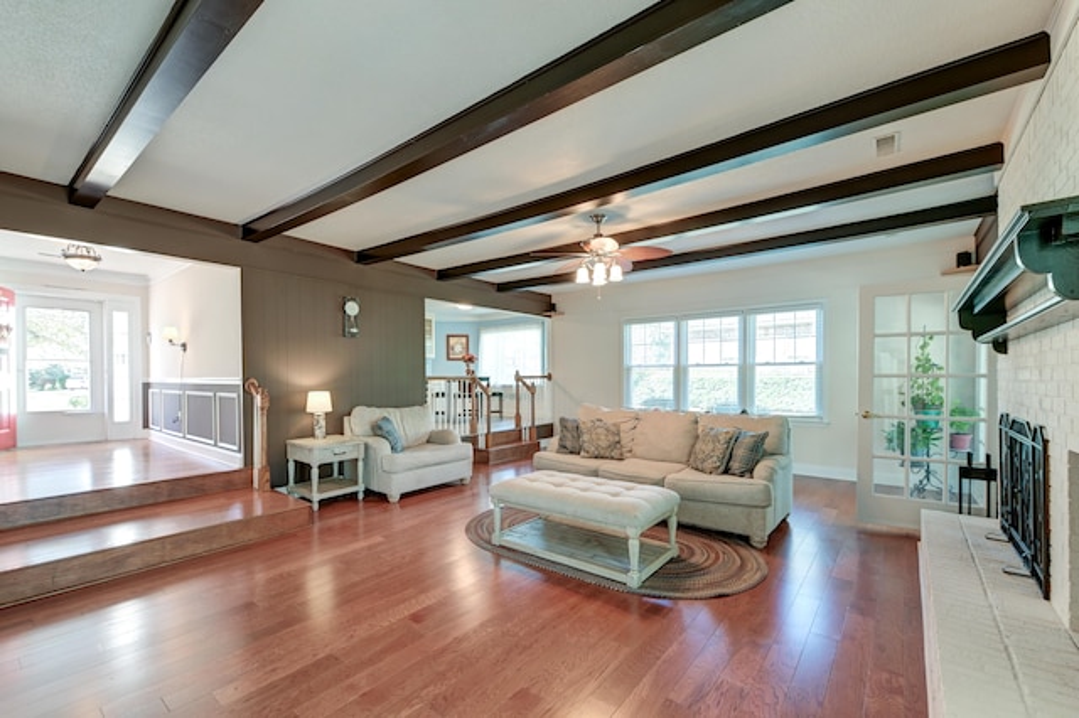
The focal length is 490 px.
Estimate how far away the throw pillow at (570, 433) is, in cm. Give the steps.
Opposite edges: (570, 417), (568, 453)
True size ≈ 37.4 cm
Size in the image = √((570 − 568)² + (453 − 417)²) = 36 px
Distance from the camera = focal length × true size / size in the image = 490 × 37.4 / 36 = 509.1 cm
